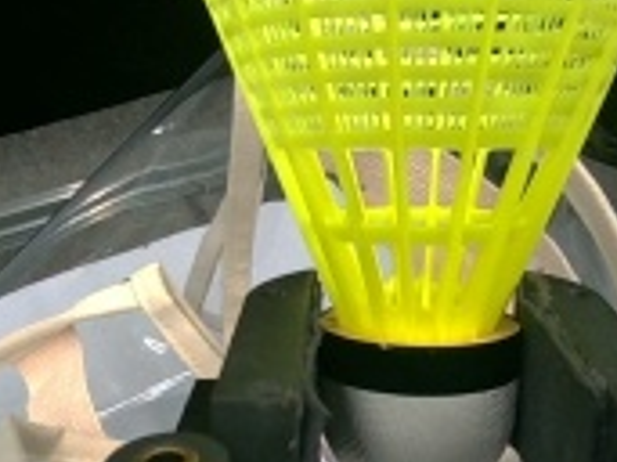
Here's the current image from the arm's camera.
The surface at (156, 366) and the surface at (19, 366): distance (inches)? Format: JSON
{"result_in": 1.8}
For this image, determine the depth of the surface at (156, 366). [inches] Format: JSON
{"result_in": 11.0}
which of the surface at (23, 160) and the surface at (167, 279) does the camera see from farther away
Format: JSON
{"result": "surface at (23, 160)"}
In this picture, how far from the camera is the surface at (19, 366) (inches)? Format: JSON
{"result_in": 10.6}
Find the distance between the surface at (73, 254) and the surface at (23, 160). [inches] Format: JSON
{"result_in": 44.0}
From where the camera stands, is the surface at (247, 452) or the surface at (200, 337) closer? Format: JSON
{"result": "surface at (247, 452)"}
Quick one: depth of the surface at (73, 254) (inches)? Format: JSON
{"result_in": 11.3}
